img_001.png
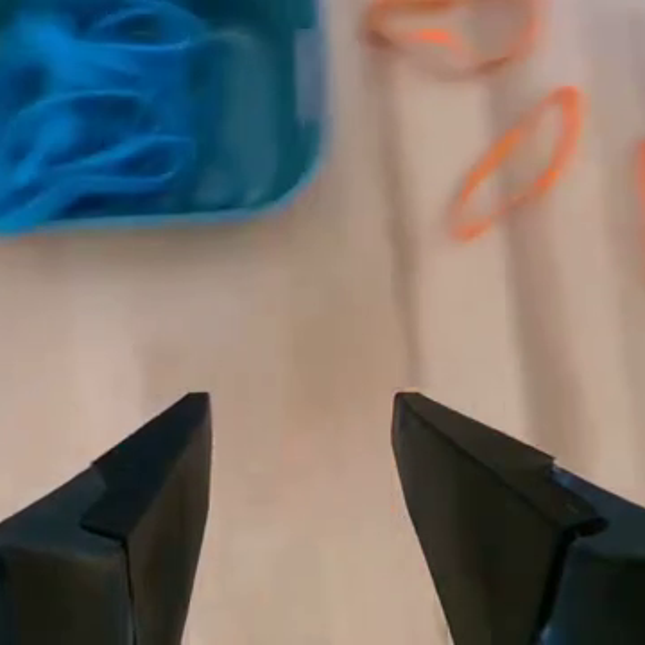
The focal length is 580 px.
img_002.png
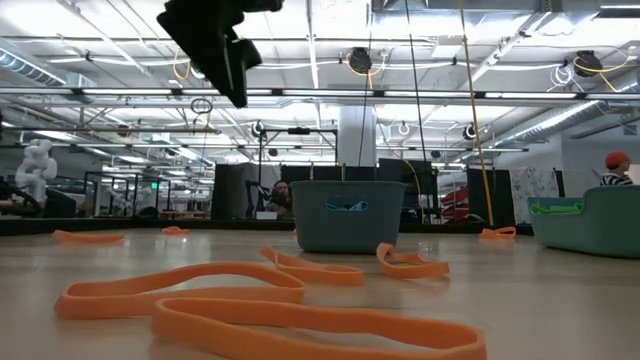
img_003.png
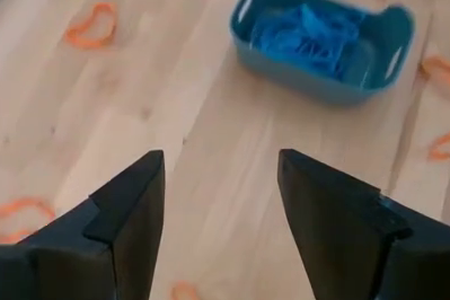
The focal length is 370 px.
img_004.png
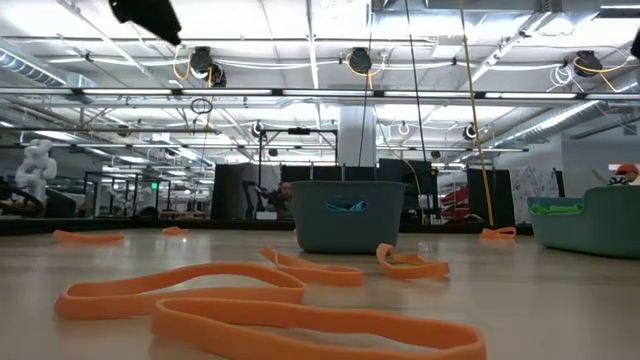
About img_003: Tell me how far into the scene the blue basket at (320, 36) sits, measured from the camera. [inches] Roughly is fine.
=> The camera is 14 inches from the blue basket at (320, 36).
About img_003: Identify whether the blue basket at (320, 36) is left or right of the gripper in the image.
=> Right, I think.
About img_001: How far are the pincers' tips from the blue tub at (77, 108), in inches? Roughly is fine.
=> Looks like 6 inches.
